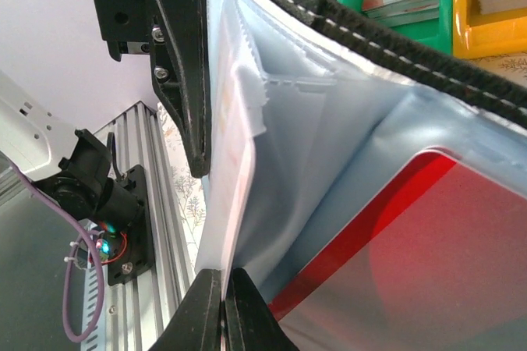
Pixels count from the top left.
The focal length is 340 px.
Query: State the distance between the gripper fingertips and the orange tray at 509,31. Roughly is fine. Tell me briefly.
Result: The straight-line distance between the gripper tips and the orange tray at 509,31 is 37 cm.
